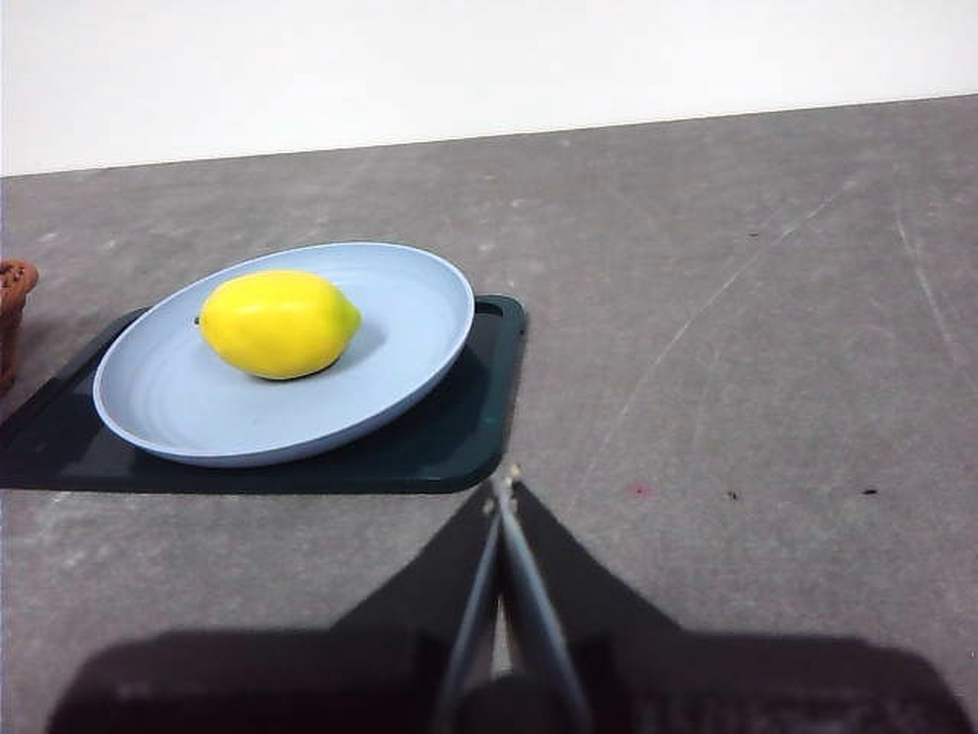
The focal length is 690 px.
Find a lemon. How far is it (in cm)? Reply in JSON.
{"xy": [280, 324], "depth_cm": 34.0}
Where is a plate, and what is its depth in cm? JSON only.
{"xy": [168, 396], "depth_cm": 36.7}
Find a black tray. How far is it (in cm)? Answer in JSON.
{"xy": [443, 447], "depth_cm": 31.3}
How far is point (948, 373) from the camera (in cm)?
32.0
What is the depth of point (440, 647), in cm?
7.1
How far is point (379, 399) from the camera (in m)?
0.343
